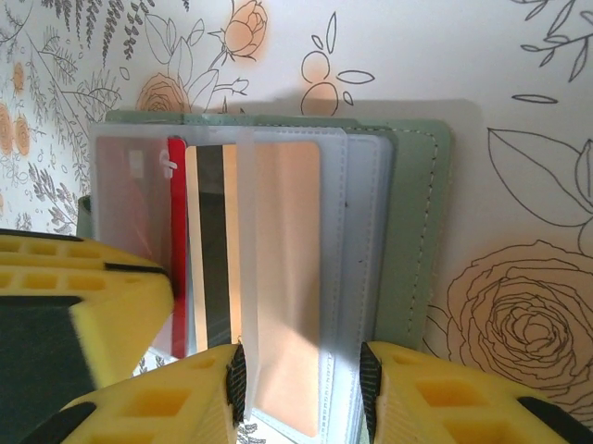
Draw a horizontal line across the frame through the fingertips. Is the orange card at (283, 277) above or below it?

above

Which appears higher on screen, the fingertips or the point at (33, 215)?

the point at (33, 215)

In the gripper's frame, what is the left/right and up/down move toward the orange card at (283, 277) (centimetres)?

left: 0.6 cm and up: 1.4 cm

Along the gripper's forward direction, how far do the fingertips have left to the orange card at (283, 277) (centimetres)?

1.6 cm

